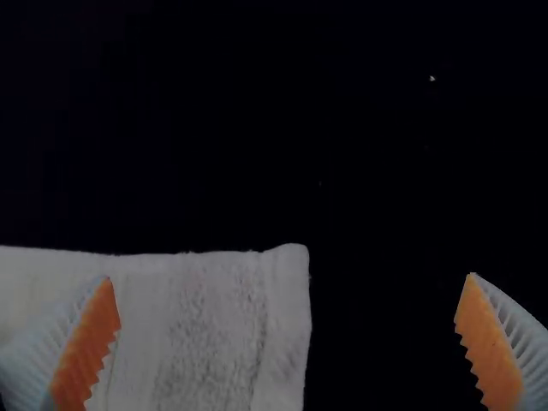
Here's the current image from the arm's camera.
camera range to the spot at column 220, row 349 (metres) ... 0.171
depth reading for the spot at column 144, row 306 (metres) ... 0.188
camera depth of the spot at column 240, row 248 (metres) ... 0.185
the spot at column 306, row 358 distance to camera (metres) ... 0.159
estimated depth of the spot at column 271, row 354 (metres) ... 0.163
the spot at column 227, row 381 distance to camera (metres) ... 0.165
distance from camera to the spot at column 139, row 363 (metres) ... 0.179
